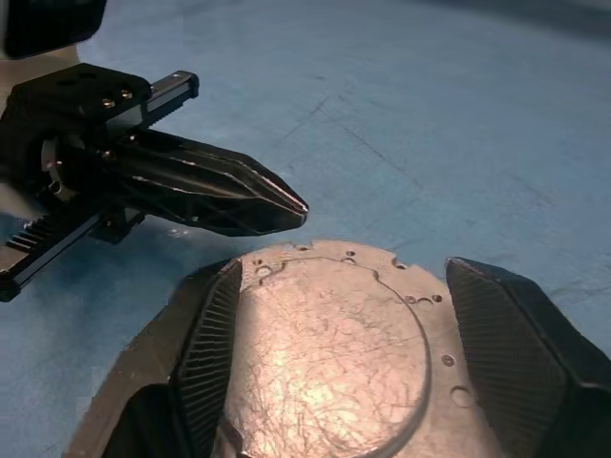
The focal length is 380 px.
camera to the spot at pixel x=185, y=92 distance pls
15.9 cm
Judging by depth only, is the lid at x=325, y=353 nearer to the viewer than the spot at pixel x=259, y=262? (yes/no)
Yes
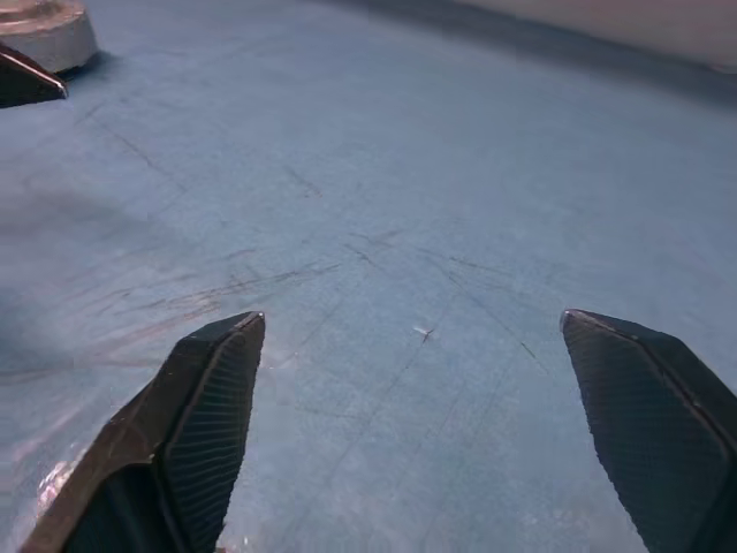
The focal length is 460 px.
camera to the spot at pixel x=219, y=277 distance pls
22.1 cm
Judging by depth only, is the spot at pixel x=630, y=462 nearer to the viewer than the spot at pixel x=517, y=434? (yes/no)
Yes
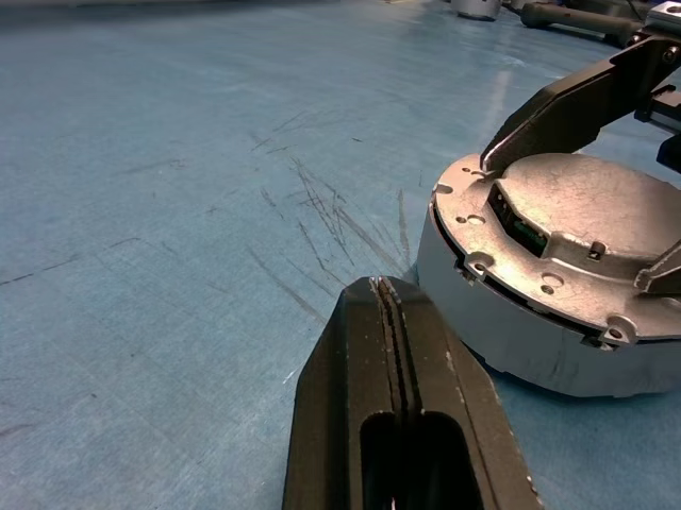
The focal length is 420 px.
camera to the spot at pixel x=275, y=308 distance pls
13.0 cm
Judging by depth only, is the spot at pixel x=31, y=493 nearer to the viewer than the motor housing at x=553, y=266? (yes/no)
Yes
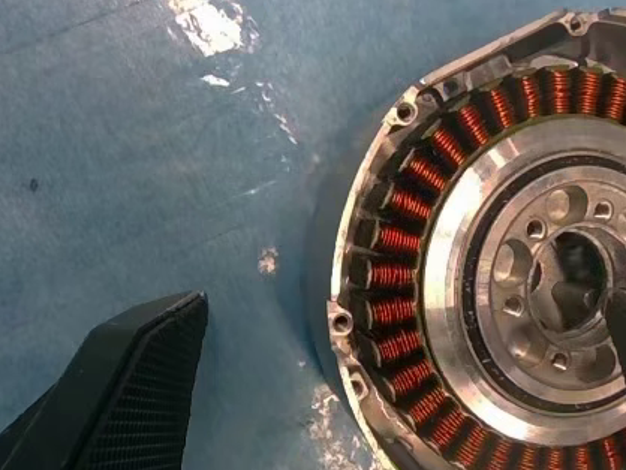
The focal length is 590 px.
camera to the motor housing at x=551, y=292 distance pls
11.2 cm
